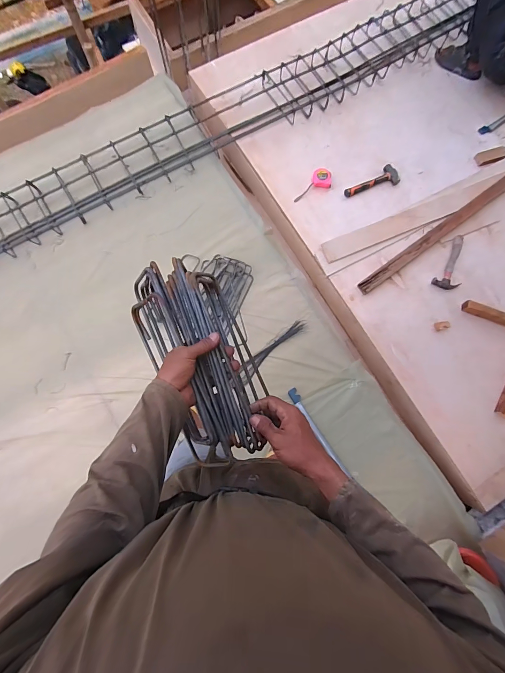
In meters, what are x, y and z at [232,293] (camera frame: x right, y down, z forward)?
(-0.090, -0.195, 1.507)

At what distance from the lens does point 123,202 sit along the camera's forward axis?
165.0 centimetres

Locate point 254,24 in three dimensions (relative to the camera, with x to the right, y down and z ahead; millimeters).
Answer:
(15, -1908, 2007)

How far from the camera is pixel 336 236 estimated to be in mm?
1584

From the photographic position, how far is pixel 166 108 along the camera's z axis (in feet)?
6.107

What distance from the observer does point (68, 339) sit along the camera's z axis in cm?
150.7

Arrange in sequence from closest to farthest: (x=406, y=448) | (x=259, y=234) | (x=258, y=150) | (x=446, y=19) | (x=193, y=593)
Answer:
(x=193, y=593) < (x=406, y=448) < (x=259, y=234) < (x=258, y=150) < (x=446, y=19)

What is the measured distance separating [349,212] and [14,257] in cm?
163.3

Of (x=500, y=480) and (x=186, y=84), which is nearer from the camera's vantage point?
(x=500, y=480)

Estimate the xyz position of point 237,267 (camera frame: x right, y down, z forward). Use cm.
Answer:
(-6.9, -32.4, 153.7)

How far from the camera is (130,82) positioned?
1.916 metres

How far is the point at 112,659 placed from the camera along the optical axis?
0.530ft

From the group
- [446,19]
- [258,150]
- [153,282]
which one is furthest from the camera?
[446,19]

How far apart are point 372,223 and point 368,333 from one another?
53.6 cm

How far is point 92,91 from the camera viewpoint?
190.6 centimetres

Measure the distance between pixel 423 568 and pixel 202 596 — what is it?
0.299 metres

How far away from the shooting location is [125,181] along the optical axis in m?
1.653

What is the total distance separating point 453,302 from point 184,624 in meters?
1.706

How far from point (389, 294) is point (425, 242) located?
0.946 feet

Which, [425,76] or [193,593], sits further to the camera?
[425,76]

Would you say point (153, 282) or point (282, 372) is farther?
point (282, 372)

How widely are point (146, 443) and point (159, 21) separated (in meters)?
2.246

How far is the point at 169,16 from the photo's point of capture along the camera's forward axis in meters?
1.737
